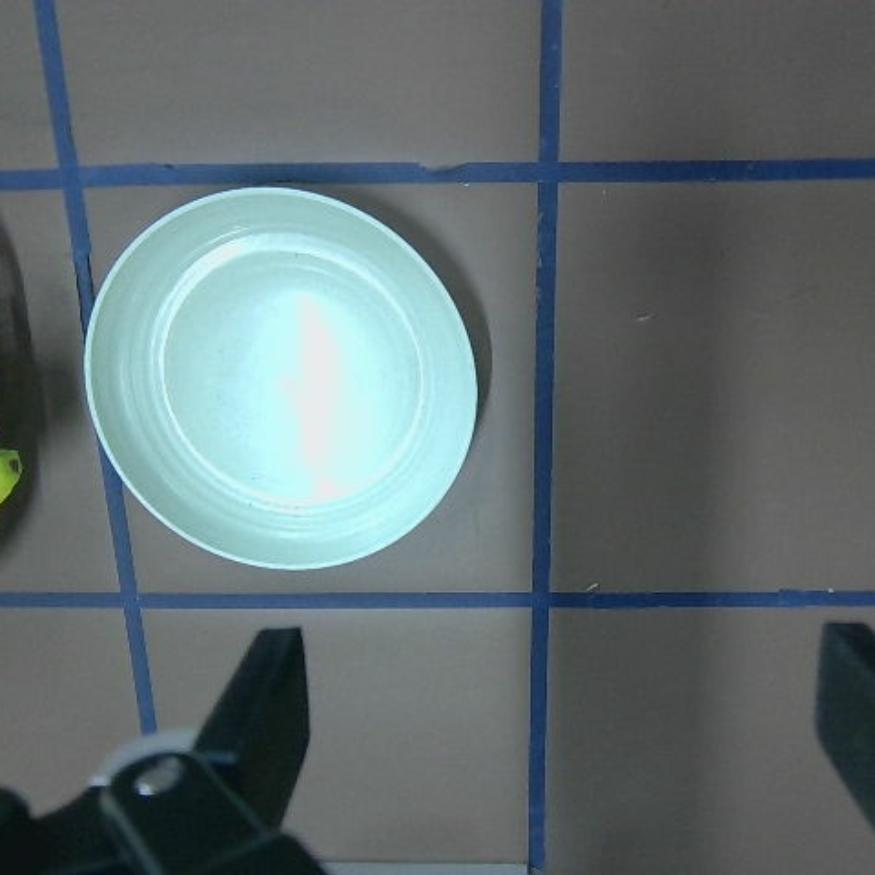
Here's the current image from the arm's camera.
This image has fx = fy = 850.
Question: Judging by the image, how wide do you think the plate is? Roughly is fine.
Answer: roughly 20 centimetres

